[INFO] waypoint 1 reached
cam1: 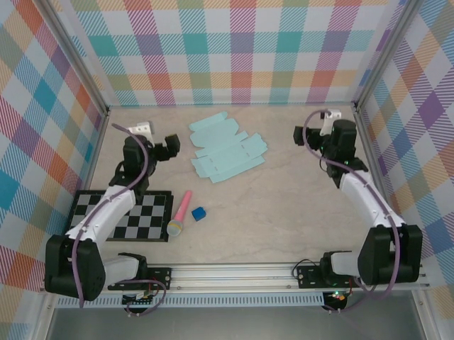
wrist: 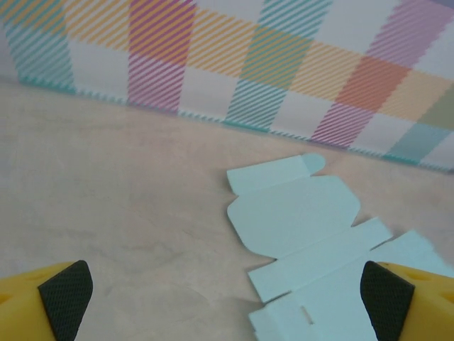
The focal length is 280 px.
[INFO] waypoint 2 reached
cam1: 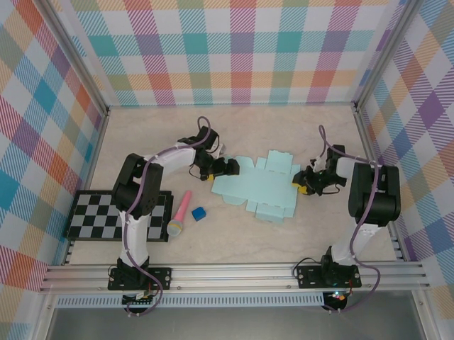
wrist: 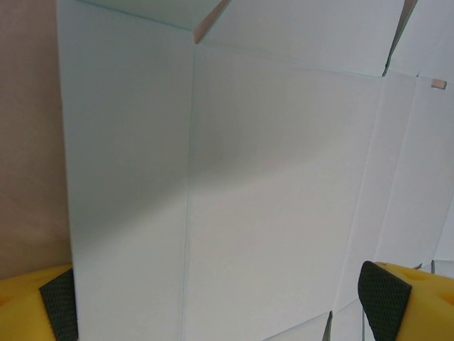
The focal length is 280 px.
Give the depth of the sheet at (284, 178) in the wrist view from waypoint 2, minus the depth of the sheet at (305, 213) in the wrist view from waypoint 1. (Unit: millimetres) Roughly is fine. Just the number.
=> -286
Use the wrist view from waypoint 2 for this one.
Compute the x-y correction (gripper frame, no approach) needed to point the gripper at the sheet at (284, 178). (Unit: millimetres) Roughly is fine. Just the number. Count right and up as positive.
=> (26, 16)
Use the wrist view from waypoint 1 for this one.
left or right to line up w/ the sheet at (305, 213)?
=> right
